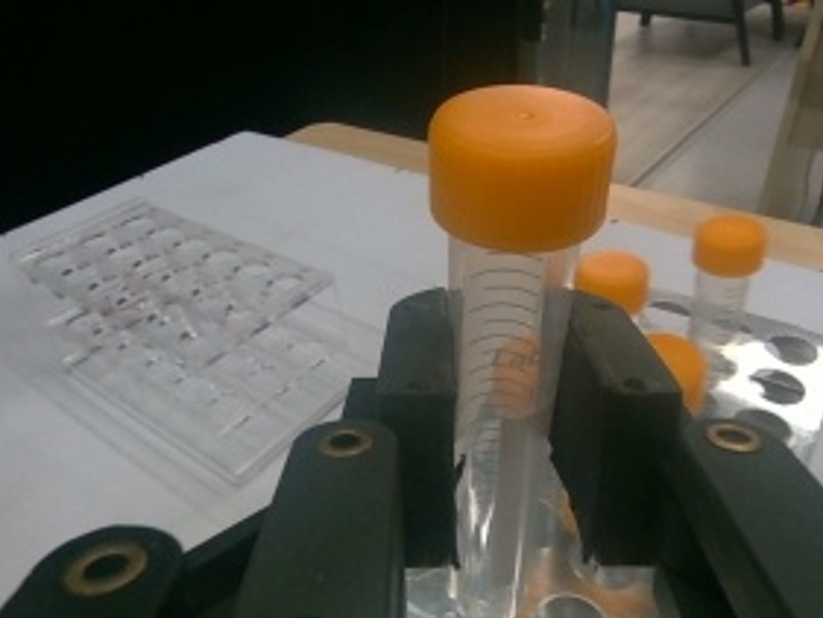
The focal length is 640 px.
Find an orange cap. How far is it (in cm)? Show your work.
Pixel: (730, 238)
Opposite edges: (694, 238), (763, 252)
Span in the image = √((763 - 694)² + (252 - 238)²) = 70 px
True span ≈ 2.0 cm
Distance from the camera = focal length · true span / span in the image = 640 · 2.0 / 70 = 18.3 cm
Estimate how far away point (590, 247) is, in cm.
44.0
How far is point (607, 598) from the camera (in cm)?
16.1
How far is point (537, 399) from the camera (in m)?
0.088
